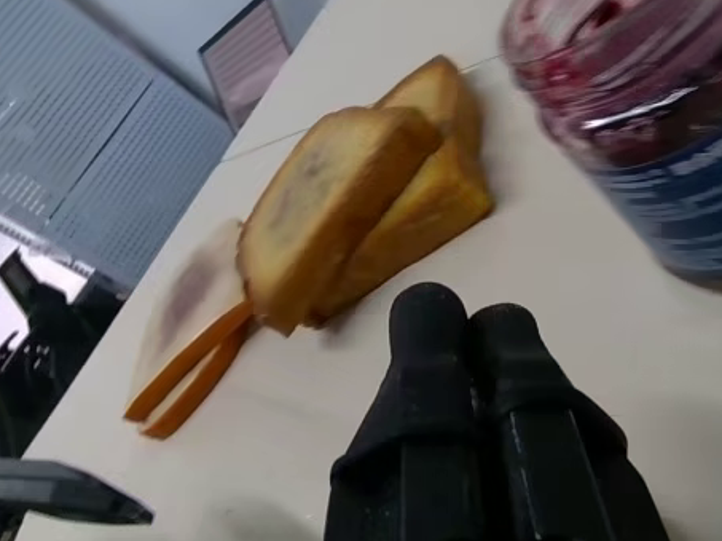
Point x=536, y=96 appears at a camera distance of 131 millimeters.
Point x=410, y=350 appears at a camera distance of 83 millimeters.
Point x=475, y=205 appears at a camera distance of 247 millimeters.
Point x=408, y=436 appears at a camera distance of 64 millimeters.
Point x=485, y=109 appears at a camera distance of 303 millimeters.
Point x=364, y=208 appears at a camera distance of 271 millimeters.
